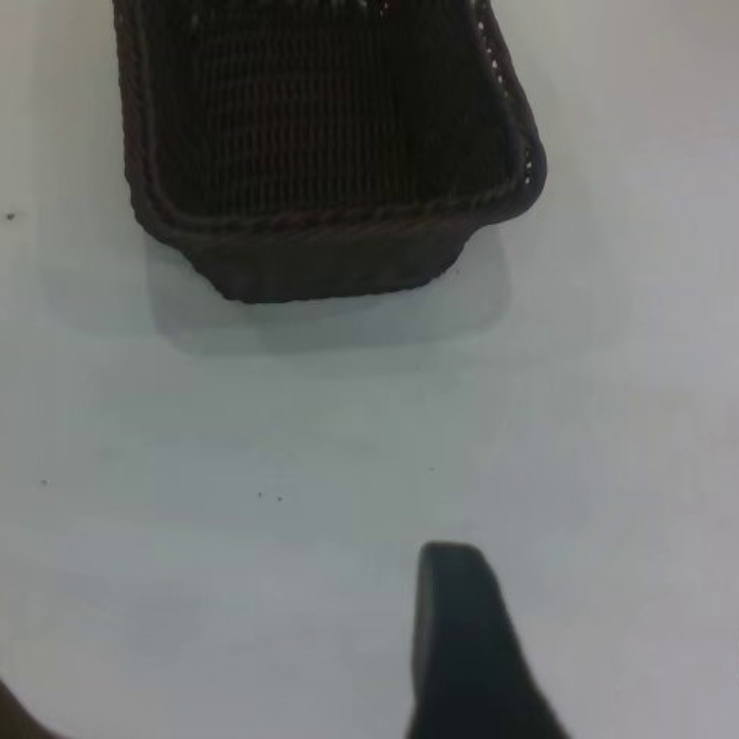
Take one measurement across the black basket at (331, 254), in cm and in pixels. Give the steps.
True size ~ 19.6 cm
Opposite edges: (123, 151), (544, 151)
Apparent size = 544 - 123 = 421 px
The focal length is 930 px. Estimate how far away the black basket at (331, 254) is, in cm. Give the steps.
Depth = focal length * true size / apparent size = 930 * 19.6 / 421 = 43.3 cm
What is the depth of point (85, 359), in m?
0.507
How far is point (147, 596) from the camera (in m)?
0.442
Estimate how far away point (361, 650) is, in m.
0.431
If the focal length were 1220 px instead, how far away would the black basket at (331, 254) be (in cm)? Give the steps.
Depth = focal length * true size / apparent size = 1220 * 19.6 / 421 = 56.8 cm
